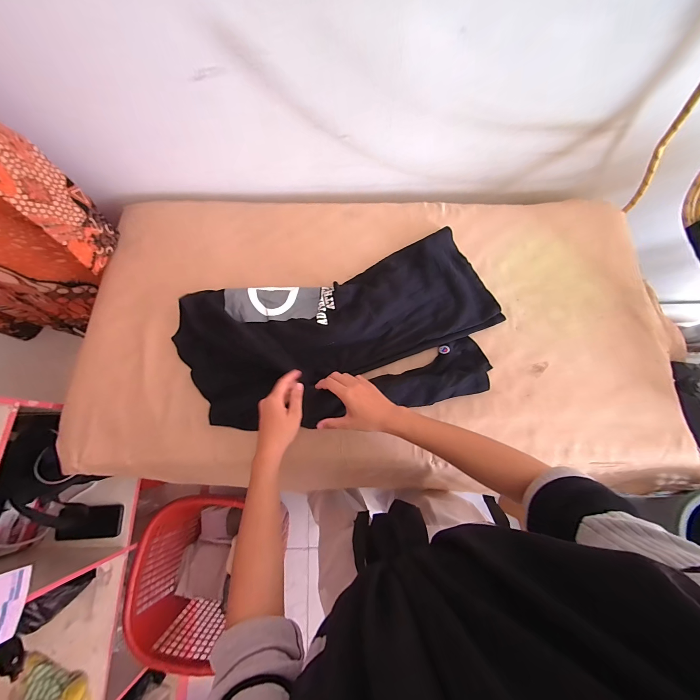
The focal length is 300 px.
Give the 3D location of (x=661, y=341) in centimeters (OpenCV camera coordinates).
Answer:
(64.4, -1.7, 62.8)

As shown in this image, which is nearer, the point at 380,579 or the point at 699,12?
the point at 380,579

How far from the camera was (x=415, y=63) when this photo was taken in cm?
50.2

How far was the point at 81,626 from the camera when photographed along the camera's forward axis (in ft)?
2.53

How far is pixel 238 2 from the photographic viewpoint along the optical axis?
450mm

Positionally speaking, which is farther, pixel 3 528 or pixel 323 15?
pixel 3 528

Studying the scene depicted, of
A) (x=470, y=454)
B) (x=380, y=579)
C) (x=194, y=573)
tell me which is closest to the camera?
(x=380, y=579)

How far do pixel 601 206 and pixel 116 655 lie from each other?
1718mm

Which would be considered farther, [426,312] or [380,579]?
[426,312]

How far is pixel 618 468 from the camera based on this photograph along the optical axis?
55.3 centimetres

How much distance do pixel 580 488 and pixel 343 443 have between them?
1.180 feet

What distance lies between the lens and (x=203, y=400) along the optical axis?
591mm

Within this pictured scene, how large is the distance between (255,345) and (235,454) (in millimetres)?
224

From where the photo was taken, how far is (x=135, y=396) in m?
0.58

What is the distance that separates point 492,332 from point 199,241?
680mm

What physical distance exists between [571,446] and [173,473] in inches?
29.44

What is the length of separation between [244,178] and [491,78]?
1.701 ft

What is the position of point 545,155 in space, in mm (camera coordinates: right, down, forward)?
(433, -430, 672)

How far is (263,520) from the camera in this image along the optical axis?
1.300 ft

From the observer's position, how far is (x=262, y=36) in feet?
1.58

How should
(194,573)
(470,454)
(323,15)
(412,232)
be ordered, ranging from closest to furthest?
(470,454), (323,15), (412,232), (194,573)

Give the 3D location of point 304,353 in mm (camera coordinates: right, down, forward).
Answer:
(-87, 7, 586)

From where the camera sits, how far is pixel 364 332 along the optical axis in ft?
1.95
